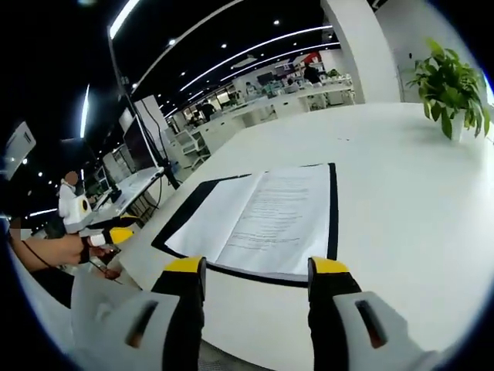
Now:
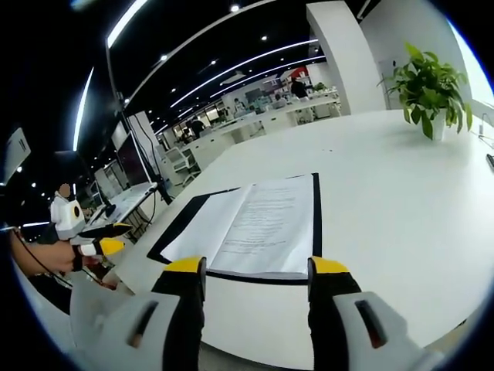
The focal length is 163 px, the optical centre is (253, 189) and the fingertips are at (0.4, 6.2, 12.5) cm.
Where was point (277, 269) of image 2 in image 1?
[289, 270]
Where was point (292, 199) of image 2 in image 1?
[306, 190]
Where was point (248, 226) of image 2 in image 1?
[259, 218]
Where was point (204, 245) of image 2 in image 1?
[211, 236]
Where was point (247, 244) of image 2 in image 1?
[257, 239]
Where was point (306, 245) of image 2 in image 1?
[321, 244]
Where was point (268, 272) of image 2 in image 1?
[280, 273]
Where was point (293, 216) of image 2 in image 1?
[308, 210]
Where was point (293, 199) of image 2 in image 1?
[308, 191]
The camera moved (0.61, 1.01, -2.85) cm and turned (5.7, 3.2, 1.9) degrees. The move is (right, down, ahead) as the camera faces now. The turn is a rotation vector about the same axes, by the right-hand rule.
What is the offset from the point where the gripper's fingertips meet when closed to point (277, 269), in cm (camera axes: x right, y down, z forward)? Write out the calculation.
Same point in image 1: (289, 270)
Lens distortion: noticeable, but triangulation still works here
Corrected for the turn = (289, 270) rotated by (-5.7, -3.2, -1.9) degrees = (284, 289)
Parallax in y = 289 - 269 = 20 px
Pixels from centre = 289 - 189 = 100 px
Depth = (focal length · move down - pixels from centre · move ahead) / parallax = (163 · 1.01 - 100 · (-2.85)) / 20 = (164.63 - (-285)) / 20 = 449.63 / 20 = 22.5 cm
Right of the camera ≈ 3.6 cm
Down from the camera ≈ 12.2 cm
Offset = (right, down, depth) - fingertips = (3.6, 12.2, 22.5) - (0.4, 6.2, 12.5) = (3.2, 6.0, 10.0) cm
Between the fingers? no
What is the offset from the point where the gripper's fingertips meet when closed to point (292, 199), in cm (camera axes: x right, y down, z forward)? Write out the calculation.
Same point in image 1: (306, 190)
Lens distortion: small
Corrected for the turn = (306, 190) rotated by (-5.7, -3.2, -1.9) degrees = (297, 205)
Parallax in y = 205 - 199 = 6 px, too small to triangulate
Depth ≈ 37.4 cm
Right of the camera = (x - centre x) · depth / focal length = (292 - 253) · 37.4 / 163 = 8.9 cm
Down from the camera = (y - centre y) · depth / focal length = (199 - 189) · 37.4 / 163 = 2.3 cm
Offset = (right, down, depth) - fingertips = (8.9, 2.3, 37.4) - (0.4, 6.2, 12.5) = (8.5, -3.9, 24.9) cm
Between the fingers? no
